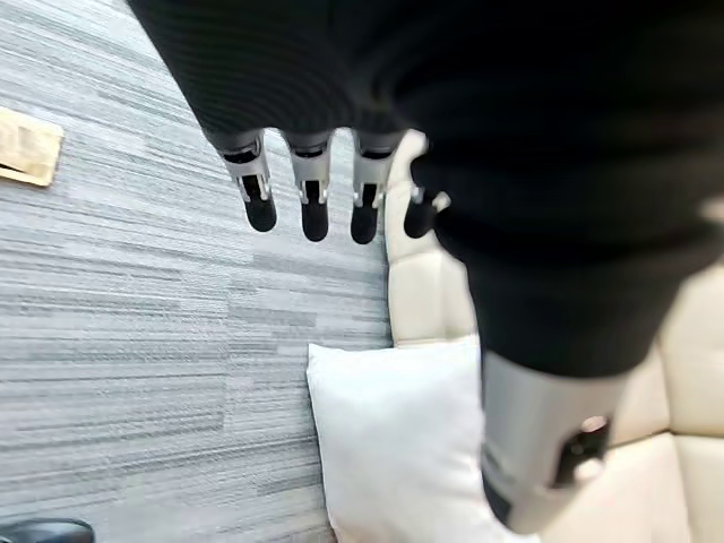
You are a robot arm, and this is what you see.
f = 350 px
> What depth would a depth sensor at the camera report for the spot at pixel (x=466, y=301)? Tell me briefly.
Roughly 703 mm from the viewpoint.
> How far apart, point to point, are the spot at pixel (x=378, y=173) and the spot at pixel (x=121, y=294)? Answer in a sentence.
That's roughly 557 mm.
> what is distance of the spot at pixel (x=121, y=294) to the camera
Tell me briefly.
About 546 mm.
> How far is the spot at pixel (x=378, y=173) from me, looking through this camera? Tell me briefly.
145 mm from the camera.
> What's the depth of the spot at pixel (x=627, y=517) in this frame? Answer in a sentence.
I'd estimate 595 mm.
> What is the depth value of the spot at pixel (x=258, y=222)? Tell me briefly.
179 mm, roughly.
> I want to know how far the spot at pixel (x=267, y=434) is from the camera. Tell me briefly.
644 mm from the camera.
